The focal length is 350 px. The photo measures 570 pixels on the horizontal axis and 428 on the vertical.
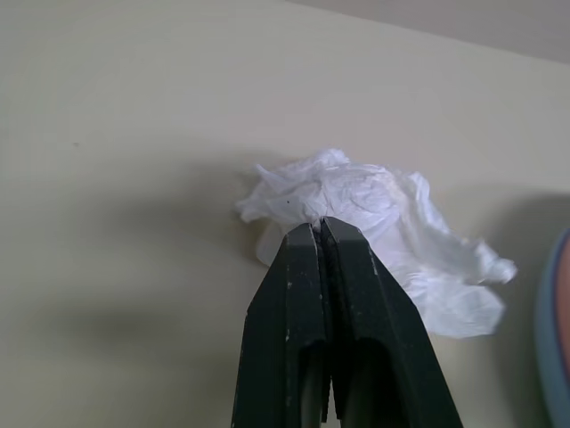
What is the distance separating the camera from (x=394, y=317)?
0.199 feet

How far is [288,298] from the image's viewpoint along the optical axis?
63 mm

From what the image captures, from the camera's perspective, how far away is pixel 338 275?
0.224 feet

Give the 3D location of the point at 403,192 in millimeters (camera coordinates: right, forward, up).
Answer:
(43, 124, 7)

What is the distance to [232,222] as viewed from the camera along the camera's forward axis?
14.8cm

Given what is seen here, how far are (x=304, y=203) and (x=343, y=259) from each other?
0.039m

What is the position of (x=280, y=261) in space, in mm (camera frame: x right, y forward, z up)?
(0, 73, -10)

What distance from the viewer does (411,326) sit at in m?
0.061

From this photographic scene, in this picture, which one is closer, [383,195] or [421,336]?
[421,336]

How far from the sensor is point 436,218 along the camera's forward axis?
0.399 ft

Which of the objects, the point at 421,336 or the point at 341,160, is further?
the point at 341,160

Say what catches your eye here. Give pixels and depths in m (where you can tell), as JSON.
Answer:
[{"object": "crumpled white tissue", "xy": [379, 209], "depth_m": 0.115}, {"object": "light blue plate", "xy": [550, 348]}]

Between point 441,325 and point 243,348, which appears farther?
point 441,325

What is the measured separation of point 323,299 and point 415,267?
2.70 inches

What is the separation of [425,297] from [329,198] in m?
0.047

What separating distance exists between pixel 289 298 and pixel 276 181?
70 mm

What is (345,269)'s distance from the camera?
0.222 feet

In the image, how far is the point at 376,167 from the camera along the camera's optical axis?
0.123 metres
